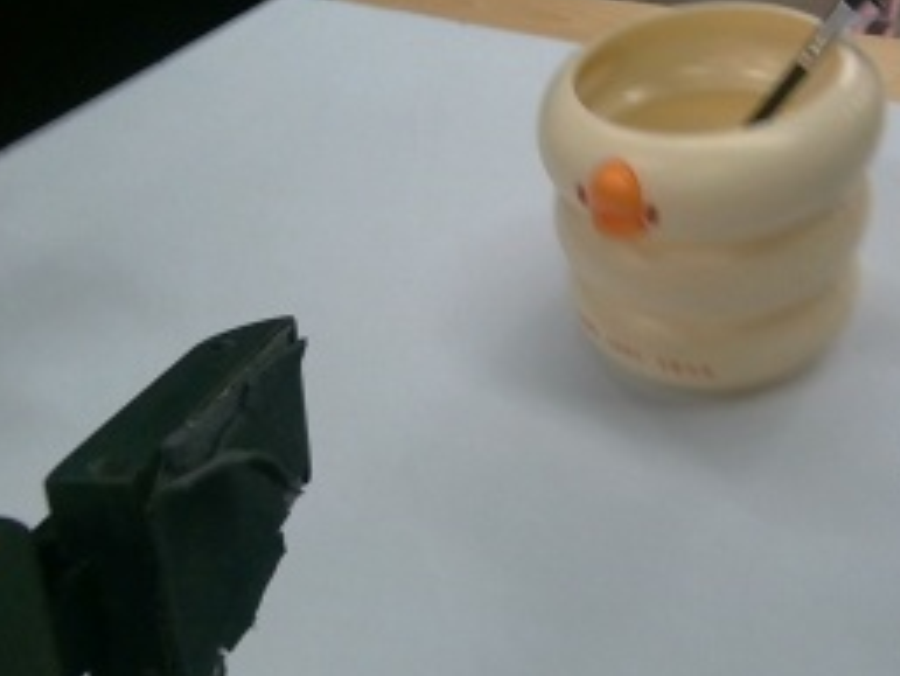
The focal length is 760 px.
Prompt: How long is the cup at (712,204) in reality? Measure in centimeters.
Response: Maybe 12.9 cm.

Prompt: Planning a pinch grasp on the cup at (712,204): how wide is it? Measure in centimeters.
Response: About 9.0 cm.

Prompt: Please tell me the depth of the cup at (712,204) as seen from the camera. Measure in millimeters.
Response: Roughly 200 mm from the viewpoint.

